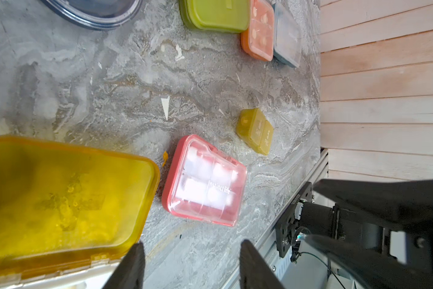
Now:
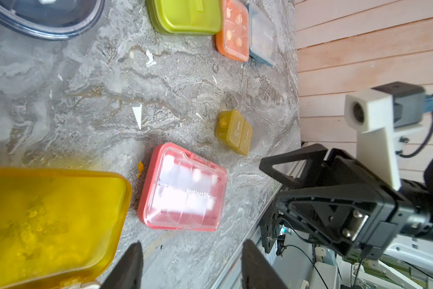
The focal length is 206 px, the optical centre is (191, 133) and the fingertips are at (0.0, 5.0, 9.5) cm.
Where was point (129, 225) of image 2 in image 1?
[152, 211]
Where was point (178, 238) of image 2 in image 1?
[196, 230]
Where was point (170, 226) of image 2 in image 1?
[192, 216]
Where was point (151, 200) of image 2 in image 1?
[175, 188]
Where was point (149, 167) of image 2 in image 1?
[173, 157]
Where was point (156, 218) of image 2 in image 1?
[179, 206]
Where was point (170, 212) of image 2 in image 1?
[192, 202]
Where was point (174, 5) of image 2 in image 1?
[205, 1]
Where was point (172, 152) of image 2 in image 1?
[196, 144]
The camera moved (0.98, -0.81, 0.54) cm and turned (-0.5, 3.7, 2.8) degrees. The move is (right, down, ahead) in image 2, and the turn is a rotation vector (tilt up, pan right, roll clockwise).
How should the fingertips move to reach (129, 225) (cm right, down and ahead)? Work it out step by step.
In image 1: (152, 211)
Lens distortion: small
Without the rotation = (152, 211) rotated by (0.5, -3.7, -2.8) degrees = (142, 212)
Shift in x = 142 - 129 = 13 px
Pixels from centre = 142 - 191 = -49 px
Depth = (focal length * move right - pixels from centre * move ahead) / shift = (206 * 0.98 - (-49) * 0.54) / 13 = (201.88 - (-26.46)) / 13 = 228.34 / 13 = 17.6 cm
Right of the camera ~ -5.3 cm
Down from the camera ~ 7.4 cm
From the fingertips = (right, down, depth) - fingertips = (-5.3, 7.4, 17.6) - (0.0, 5.0, 9.5) = (-5.3, 2.4, 8.1) cm
Would the fingertips close on that exact spot? no
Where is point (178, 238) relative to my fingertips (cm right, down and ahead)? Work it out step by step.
In image 1: (196, 230)
Lens distortion: small
Without the rotation = (196, 230) rotated by (0.5, -3.7, -2.8) degrees = (187, 228)
Shift in y = 228 - 238 = -10 px
Pixels from centre = 228 - 133 = 95 px
Depth = (focal length * move down - pixels from centre * move ahead) / shift = (206 * (-0.81) - 95 * 0.54) / (-10) = (-166.86 - 51.3) / (-10) = -218.16 / (-10) = 21.8 cm
Right of the camera ~ -1.4 cm
Down from the camera ~ 10.5 cm
From the fingertips = (right, down, depth) - fingertips = (-1.4, 10.5, 21.8) - (0.0, 5.0, 9.5) = (-1.4, 5.5, 12.3) cm
Would the fingertips close on that exact spot? no
